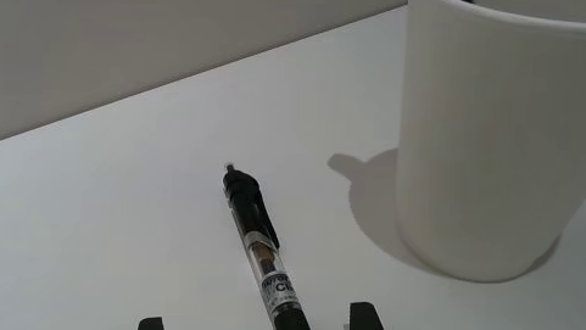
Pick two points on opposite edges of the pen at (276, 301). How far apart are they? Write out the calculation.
Real span ≈ 1.3 cm
Edge pixels: (265, 306), (296, 295)
Apparent span = √((296 − 265)² + (306 − 295)²) = 33 px
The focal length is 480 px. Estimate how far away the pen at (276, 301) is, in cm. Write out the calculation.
Distance from the camera = focal length × real span / apparent span = 480 × 1.3 / 33 = 18.9 cm
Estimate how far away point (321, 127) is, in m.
0.294
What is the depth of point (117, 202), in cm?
24.8
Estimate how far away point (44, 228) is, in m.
0.235
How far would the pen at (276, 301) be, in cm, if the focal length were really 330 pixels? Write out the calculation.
Distance from the camera = focal length × real span / apparent span = 330 × 1.3 / 33 = 13.0 cm
